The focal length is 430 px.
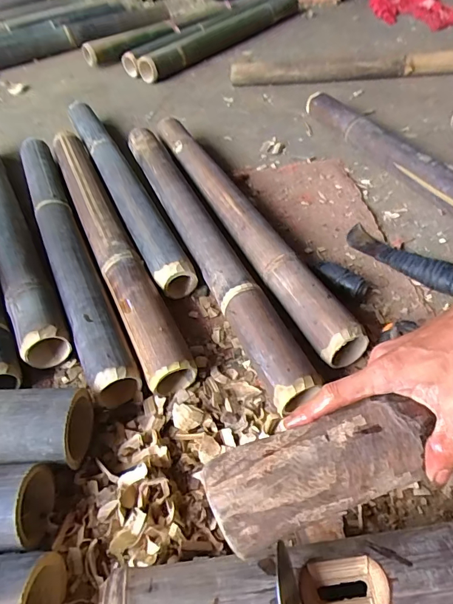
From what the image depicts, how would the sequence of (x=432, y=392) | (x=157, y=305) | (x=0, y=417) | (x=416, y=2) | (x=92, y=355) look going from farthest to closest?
1. (x=416, y=2)
2. (x=157, y=305)
3. (x=92, y=355)
4. (x=0, y=417)
5. (x=432, y=392)

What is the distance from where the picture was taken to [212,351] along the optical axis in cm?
55.6

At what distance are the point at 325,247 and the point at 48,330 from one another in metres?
0.420

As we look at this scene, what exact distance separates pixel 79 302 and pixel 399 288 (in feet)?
1.432

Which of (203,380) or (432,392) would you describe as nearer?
(432,392)

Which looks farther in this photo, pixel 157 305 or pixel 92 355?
pixel 157 305

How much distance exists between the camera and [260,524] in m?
0.276

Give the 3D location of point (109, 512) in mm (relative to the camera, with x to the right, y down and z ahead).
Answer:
(-112, 202, 411)

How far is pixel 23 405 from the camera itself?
430mm

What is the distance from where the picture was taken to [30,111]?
114.5cm

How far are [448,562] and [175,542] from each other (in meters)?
0.224

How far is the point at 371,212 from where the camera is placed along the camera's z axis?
2.340 feet

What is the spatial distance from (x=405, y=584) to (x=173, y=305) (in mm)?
412

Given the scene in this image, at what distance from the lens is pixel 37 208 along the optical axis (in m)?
0.724

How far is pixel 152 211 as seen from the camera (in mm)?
675

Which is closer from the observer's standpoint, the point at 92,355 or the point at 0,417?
the point at 0,417

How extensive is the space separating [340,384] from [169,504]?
0.714 ft

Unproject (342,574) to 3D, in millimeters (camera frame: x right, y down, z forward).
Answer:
(84, 198, 310)

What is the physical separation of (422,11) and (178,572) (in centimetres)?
147.1

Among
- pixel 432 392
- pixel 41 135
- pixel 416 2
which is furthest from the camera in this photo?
pixel 416 2

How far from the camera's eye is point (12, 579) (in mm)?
328

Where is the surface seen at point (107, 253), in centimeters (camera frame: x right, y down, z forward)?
(-17.2, -7.1, 61.8)

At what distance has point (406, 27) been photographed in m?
1.173
